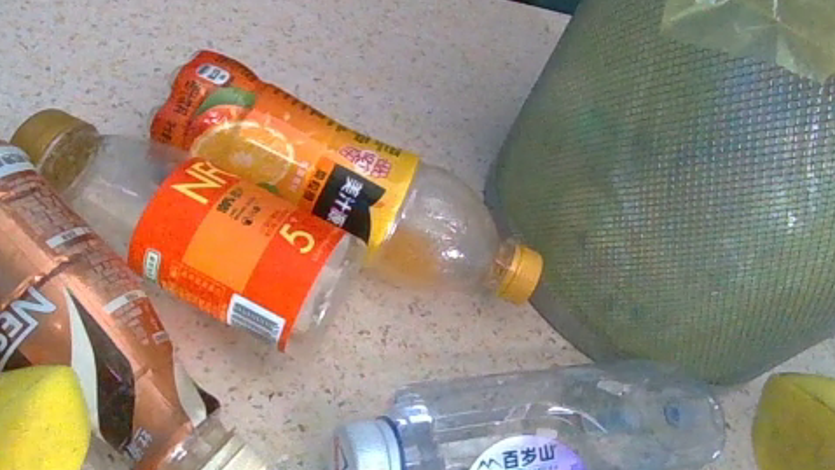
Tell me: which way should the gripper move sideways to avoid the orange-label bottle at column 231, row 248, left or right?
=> right
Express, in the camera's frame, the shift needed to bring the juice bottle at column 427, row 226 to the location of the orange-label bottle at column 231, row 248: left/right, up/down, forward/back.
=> left: 8.0 cm, down: 0.3 cm, back: 5.7 cm
